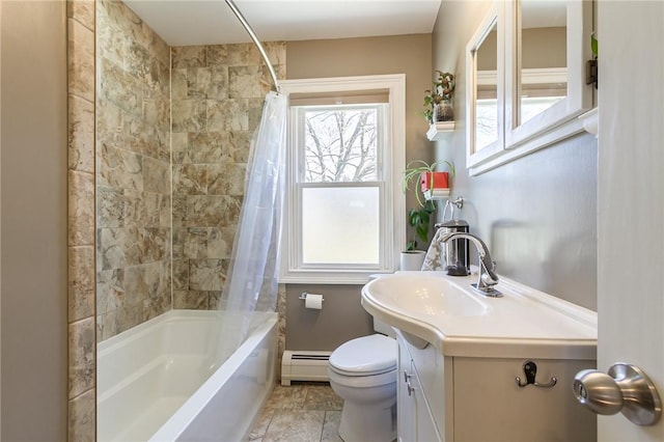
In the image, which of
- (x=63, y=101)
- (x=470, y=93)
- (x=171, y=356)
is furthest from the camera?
(x=171, y=356)

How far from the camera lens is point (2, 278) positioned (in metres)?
0.59

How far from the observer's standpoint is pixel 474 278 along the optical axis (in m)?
1.28

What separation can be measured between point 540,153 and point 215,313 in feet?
7.31

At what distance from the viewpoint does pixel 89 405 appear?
0.77m

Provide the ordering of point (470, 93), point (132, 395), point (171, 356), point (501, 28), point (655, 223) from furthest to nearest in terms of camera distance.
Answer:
point (171, 356), point (132, 395), point (470, 93), point (501, 28), point (655, 223)

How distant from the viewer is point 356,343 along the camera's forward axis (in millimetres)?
1878

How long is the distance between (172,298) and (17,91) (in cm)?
207

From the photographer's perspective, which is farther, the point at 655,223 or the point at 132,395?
the point at 132,395

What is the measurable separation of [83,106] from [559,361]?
3.84 ft

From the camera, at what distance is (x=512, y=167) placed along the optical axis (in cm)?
108

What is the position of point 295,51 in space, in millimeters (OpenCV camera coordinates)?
(-271, -1247, 2344)

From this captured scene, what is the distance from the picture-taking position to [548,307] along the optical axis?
844 mm

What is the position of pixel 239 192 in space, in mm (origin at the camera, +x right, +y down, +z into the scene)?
(-698, -214, 2396)

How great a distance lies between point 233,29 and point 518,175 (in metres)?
2.12

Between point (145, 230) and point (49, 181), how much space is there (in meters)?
1.61

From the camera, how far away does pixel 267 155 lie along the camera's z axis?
2113 millimetres

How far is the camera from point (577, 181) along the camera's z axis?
2.50 ft

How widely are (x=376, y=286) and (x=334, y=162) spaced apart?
4.84 feet

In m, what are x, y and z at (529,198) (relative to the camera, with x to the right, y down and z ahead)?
(0.61, -0.07, 0.98)

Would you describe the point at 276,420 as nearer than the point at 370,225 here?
Yes

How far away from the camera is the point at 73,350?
730 mm

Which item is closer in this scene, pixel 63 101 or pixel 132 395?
pixel 63 101
